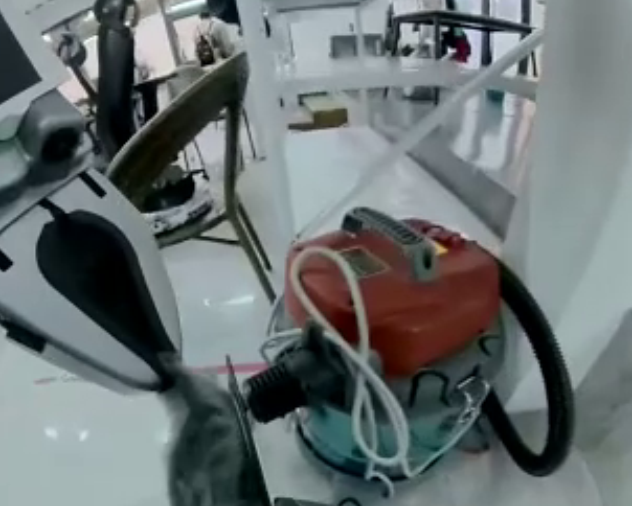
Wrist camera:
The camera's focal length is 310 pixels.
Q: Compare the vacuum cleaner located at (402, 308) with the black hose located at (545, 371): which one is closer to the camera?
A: vacuum cleaner
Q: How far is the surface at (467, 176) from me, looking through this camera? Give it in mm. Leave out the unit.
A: 1025
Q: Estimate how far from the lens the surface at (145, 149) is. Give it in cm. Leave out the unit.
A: 46.0
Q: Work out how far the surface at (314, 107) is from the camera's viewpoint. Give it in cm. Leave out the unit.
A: 332.0
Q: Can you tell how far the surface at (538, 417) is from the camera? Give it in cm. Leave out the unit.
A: 54.6
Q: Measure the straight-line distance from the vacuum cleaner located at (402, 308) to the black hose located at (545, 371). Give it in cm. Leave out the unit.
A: 24.1
